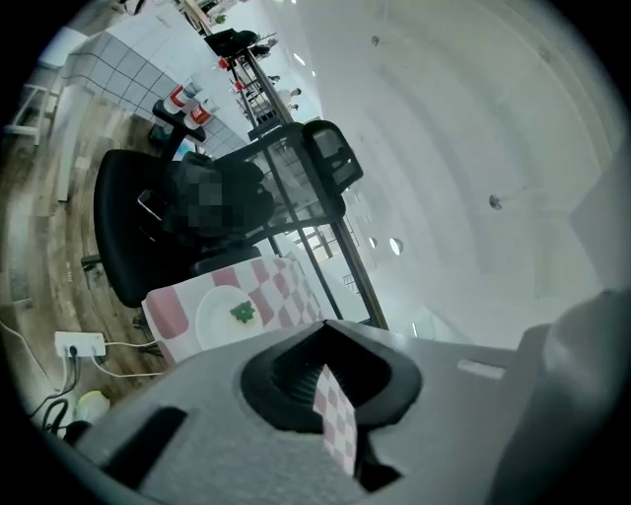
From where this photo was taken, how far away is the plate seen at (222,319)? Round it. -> Approx. 9 in
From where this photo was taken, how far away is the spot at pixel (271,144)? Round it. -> Approx. 25 in
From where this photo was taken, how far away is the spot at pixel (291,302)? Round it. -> Approx. 20 in
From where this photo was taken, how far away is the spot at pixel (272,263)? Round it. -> Approx. 20 in
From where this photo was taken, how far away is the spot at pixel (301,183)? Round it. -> Approx. 26 in
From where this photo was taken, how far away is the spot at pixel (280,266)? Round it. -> Approx. 22 in
